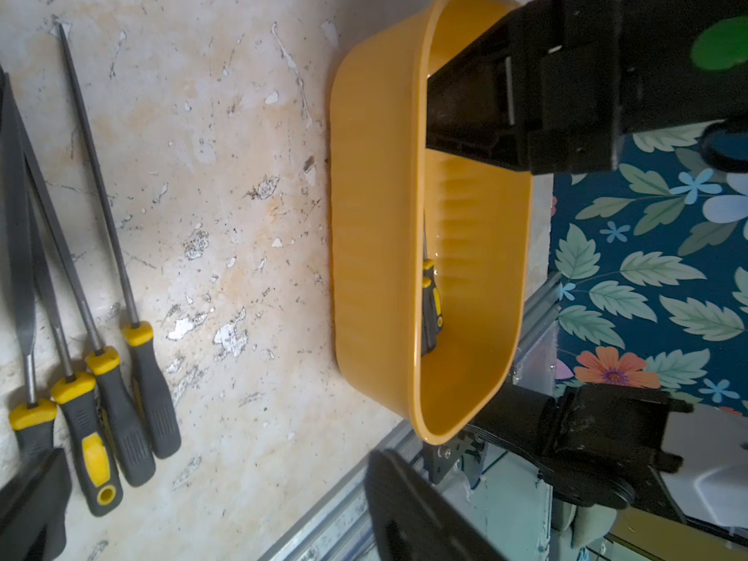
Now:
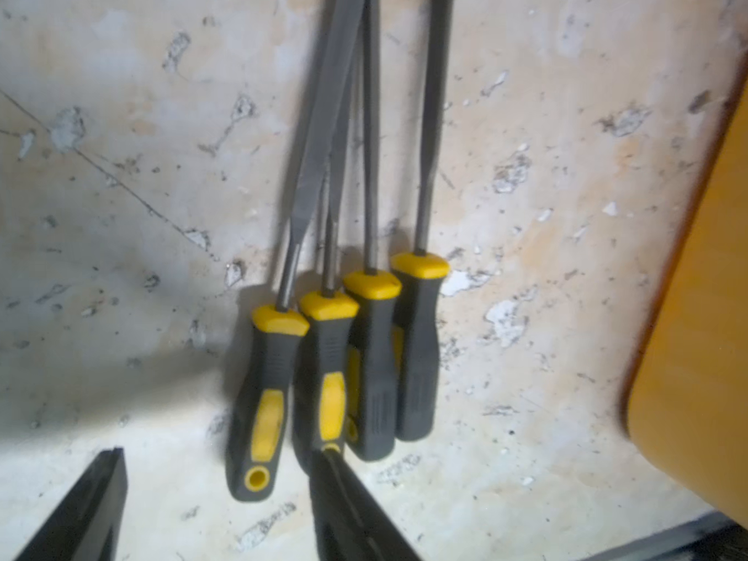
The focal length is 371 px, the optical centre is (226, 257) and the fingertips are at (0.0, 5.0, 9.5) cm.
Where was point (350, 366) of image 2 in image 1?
[103, 424]
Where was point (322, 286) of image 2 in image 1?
[64, 375]
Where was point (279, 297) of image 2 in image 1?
[29, 395]
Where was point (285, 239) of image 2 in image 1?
[20, 352]
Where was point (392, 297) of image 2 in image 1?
[114, 367]
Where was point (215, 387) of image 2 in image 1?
out of view
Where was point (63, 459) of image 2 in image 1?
out of view
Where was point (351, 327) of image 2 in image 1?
[98, 395]
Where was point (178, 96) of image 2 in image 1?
out of view
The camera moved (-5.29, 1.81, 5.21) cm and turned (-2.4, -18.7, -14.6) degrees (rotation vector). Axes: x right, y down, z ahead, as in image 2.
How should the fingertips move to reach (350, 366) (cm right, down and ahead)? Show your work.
Same point in image 1: (103, 424)
Lens distortion: small
Without the rotation = (103, 424) rotated by (2.4, 18.7, 14.6) degrees = (195, 377)
Disparity in x = 195 - 350 = -155 px
Pixels from centre = 195 - 226 = -31 px
Depth = (focal length * move right - pixels from centre * move ahead) / disparity = (371 * (-5.29) - (-31) * 5.21) / (-155) = (-1962.59 - (-161.51)) / (-155) = -1801.08 / (-155) = 11.6 cm
Right of the camera ≈ 3.9 cm
Down from the camera ≈ 3.2 cm
From the fingertips = (right, down, depth) - fingertips = (3.9, 3.2, 11.6) - (0.0, 5.0, 9.5) = (3.9, -1.8, 2.1) cm
If I closed now, would that point be between the fingertips? no
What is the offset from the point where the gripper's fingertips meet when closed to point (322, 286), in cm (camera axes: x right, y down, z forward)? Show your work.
Same point in image 1: (64, 375)
Lens distortion: small
Without the rotation = (64, 375) rotated by (2.4, 18.7, 14.6) degrees = (174, 323)
Disparity in x = 174 - 322 = -148 px
Pixels from centre = 174 - 226 = -52 px
Depth = (focal length * move right - pixels from centre * move ahead) / disparity = (371 * (-5.29) - (-52) * 5.21) / (-148) = (-1962.59 - (-270.92)) / (-148) = -1691.67 / (-148) = 11.4 cm
Right of the camera = (x - centre x) * depth / focal length = (322 - 226) * 11.4 / 371 = 2.9 cm
Down from the camera = (y - centre y) * depth / focal length = (286 - 257) * 11.4 / 371 = 0.9 cm
From the fingertips = (right, down, depth) - fingertips = (2.9, 0.9, 11.4) - (0.0, 5.0, 9.5) = (2.9, -4.1, 1.9) cm
If I closed now, would that point be between the fingertips? no
